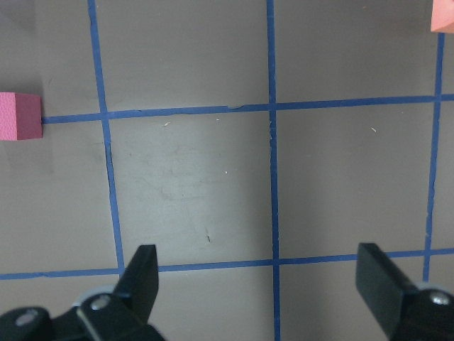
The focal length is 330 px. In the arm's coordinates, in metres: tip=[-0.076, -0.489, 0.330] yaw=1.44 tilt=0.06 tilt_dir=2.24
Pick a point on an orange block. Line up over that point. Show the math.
Orange block: pixel (442, 26)
Where the gripper would land: (235, 159)
Offset right in the image ≈ 0.244 m
Offset up in the image ≈ 0.165 m
Image right, in the arm's axes = (cos(yaw), sin(yaw)) = (cos(1.44), sin(1.44)) = (0.130, 0.991)
Image up, in the arm's axes = (-sin(yaw), cos(yaw)) = (-0.991, 0.130)
Move = offset right × image right + offset up × image up = 0.244 × (0.130, 0.991) + 0.165 × (-0.991, 0.130) = (-0.132, 0.263) m
Target = tip + move = (-0.076, -0.489) + (-0.132, 0.263) = (-0.208, -0.226) m
Distance to move = √((-0.132)² + 0.263²) = 0.294 m
Lined up before moving (within 0.02 m)? 0.294 ≥ 0.02, so no
